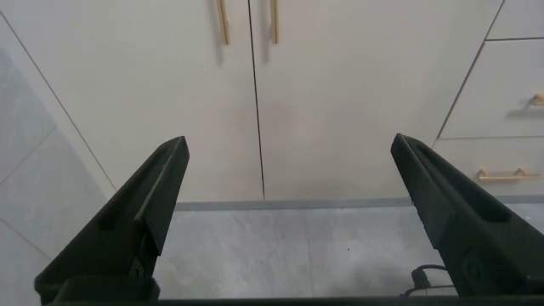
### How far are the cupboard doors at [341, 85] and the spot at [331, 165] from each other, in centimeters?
My estimate is 21.4 centimeters.

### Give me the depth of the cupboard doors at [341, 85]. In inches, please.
I'd estimate 20.5 inches.

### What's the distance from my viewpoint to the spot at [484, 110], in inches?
About 22.3 inches from the camera.

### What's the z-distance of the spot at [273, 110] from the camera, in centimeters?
It's 55.5 centimeters away.

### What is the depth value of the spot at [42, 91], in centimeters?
51.7 centimeters from the camera.

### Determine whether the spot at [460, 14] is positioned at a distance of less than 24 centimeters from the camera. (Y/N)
N

